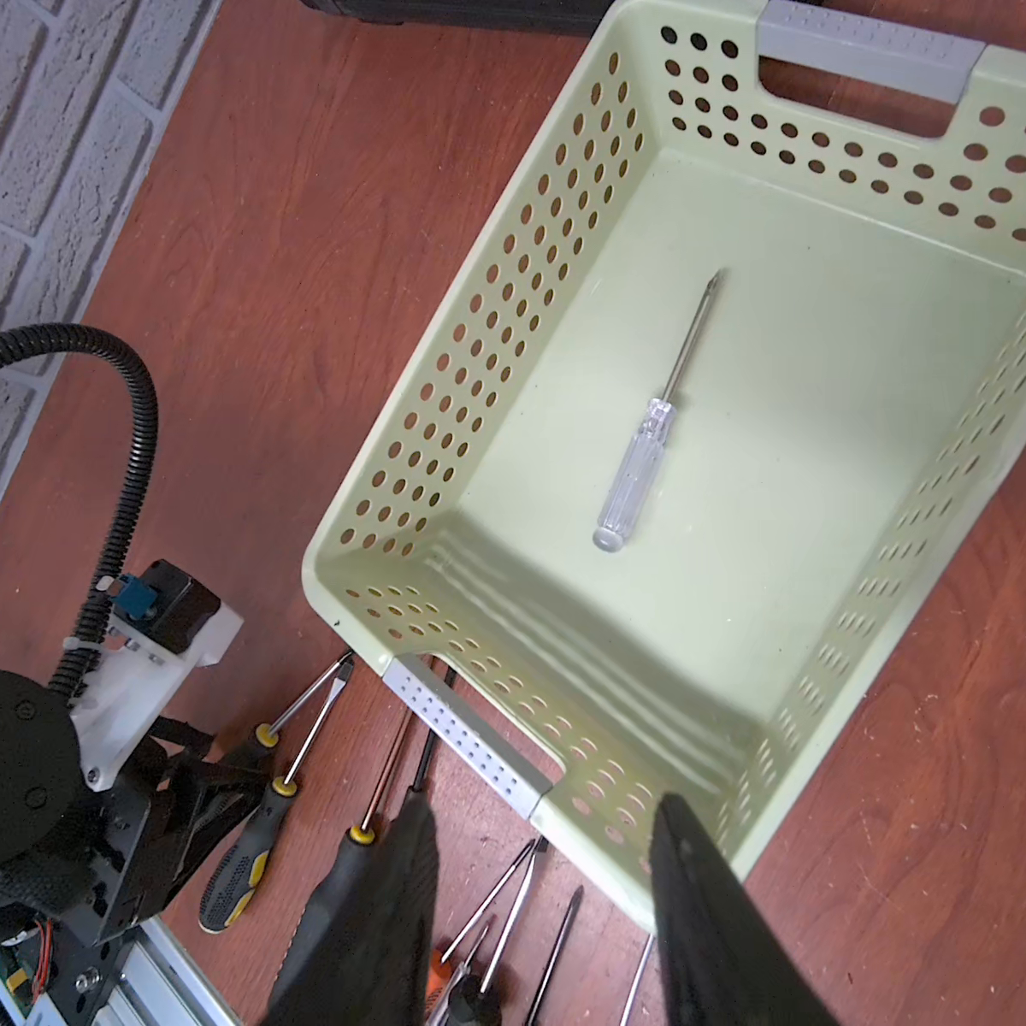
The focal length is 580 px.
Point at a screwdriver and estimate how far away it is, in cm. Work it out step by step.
Pixel: (636, 475)
Opposite edges: (606, 550), (716, 272)
Apparent span = √((716 - 606)² + (550 - 272)²) = 299 px
Real span ≈ 14.5 cm
Distance = focal length × real span / apparent span = 580 × 14.5 / 299 = 28.1 cm
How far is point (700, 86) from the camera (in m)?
0.273
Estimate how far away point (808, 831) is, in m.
0.251
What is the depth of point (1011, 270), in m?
0.253
